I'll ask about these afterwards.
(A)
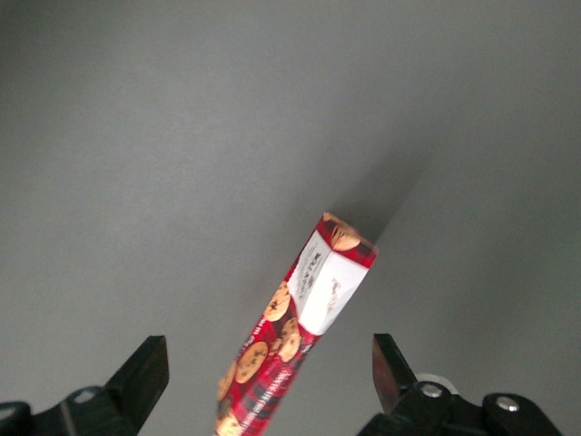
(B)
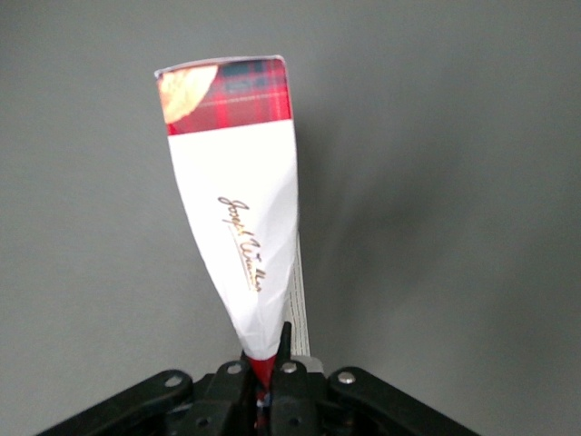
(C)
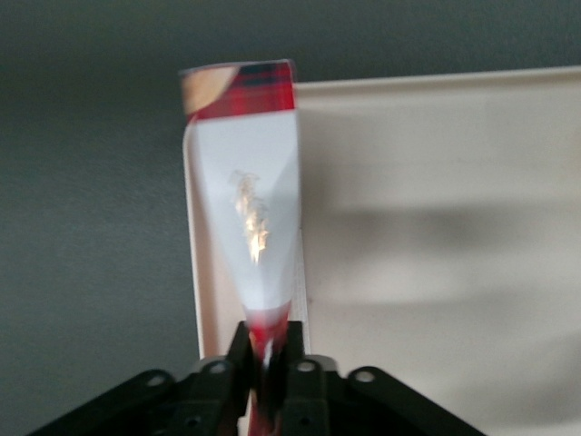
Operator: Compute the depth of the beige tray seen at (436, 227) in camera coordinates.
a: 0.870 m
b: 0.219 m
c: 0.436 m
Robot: b
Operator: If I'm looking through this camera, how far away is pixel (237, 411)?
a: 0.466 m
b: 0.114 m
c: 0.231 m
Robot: b
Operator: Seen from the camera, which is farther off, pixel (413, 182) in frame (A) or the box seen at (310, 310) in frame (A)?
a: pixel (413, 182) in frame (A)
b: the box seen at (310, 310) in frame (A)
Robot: a
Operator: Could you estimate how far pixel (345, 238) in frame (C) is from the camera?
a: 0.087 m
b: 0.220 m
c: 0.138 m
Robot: b
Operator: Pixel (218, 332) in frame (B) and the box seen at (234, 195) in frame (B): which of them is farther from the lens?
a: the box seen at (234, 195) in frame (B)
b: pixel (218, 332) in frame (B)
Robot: b
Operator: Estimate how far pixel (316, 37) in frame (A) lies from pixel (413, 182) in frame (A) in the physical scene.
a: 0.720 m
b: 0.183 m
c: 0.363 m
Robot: b
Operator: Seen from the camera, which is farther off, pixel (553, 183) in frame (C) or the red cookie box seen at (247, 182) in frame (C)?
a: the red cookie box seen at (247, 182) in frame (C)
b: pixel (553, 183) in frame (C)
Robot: b
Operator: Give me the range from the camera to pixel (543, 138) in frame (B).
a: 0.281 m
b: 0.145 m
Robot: a
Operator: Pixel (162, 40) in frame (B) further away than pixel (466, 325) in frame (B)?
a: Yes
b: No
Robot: b
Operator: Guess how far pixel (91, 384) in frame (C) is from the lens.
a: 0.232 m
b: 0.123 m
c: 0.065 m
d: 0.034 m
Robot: a
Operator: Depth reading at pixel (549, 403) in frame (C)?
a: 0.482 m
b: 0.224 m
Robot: b
